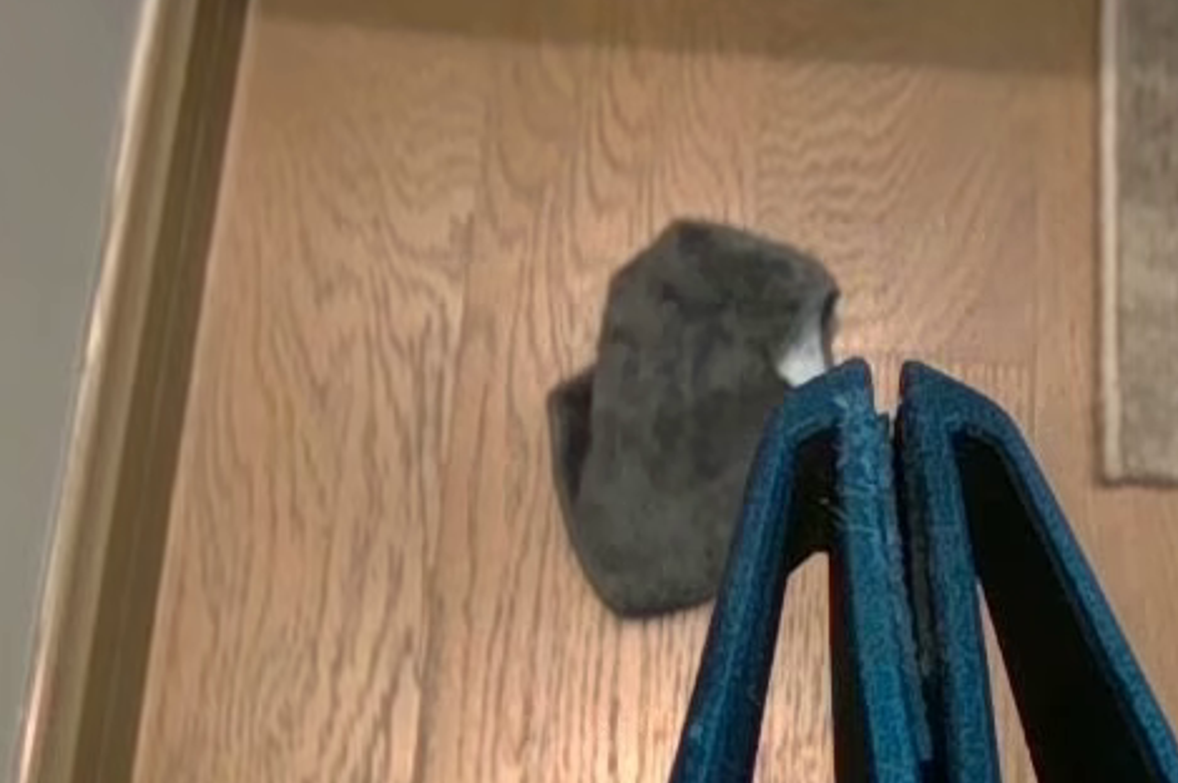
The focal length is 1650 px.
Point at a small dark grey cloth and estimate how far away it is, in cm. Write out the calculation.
Location: (714, 324)
Edge pixels: (590, 581), (759, 236)
Span in pixels = √((759 - 590)² + (581 - 236)²) = 384 px
Actual span ≈ 16.6 cm
Depth = focal length × actual span / span in pixels = 1650 × 16.6 / 384 = 71.3 cm
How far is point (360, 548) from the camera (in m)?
0.708
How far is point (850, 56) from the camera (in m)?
0.764
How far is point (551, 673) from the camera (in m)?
0.699
